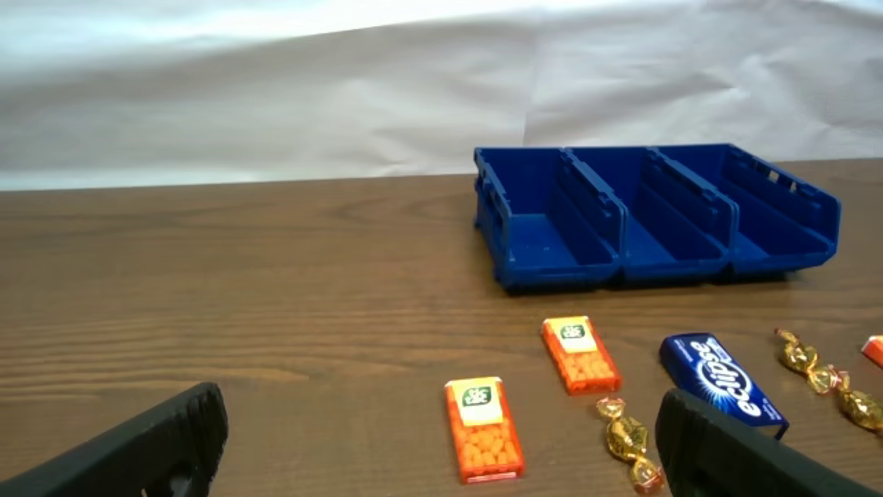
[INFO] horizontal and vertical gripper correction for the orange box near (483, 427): right: 1 in and down: 6 in
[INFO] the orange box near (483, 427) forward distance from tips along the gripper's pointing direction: 5 in
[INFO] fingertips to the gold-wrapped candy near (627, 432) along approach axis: 5 in
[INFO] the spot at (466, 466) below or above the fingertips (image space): below
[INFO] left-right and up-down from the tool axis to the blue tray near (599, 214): right: 5 in and down: 3 in
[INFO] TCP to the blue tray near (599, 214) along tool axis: 12 in
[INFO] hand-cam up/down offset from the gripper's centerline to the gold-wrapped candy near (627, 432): down: 6 in
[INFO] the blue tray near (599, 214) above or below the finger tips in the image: above
